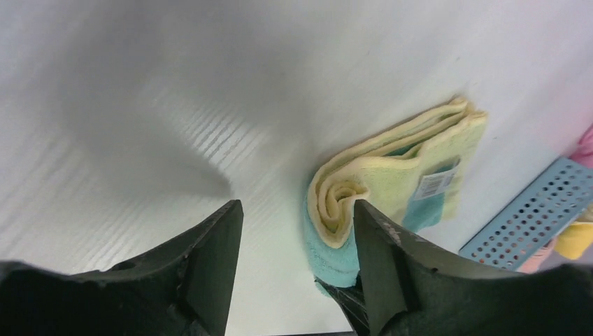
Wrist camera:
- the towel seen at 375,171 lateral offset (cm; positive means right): 4.9
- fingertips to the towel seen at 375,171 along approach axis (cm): 3.9
